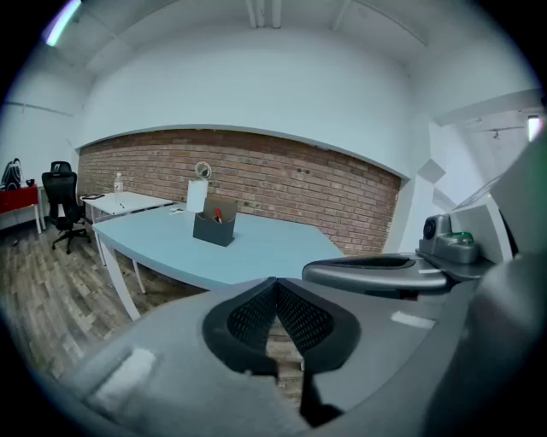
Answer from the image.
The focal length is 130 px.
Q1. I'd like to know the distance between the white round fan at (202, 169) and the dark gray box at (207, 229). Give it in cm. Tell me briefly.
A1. Estimated: 61.1 centimetres.

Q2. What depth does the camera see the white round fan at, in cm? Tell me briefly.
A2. It's roughly 84.4 centimetres from the lens.

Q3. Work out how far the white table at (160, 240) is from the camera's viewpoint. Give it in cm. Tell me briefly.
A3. Roughly 38.2 centimetres.

